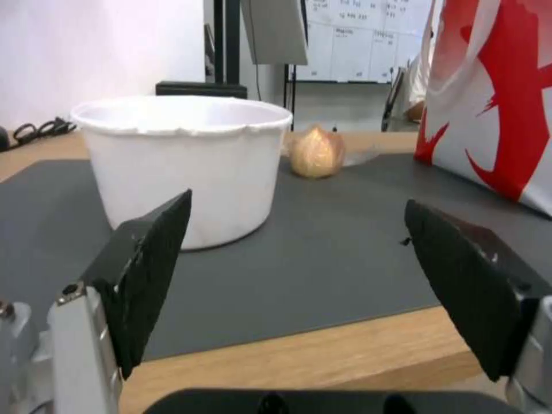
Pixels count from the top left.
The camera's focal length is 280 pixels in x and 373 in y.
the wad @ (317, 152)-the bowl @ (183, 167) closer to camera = The bowl.
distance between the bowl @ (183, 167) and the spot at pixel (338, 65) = 295 centimeters.
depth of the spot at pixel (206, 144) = 23 centimeters.
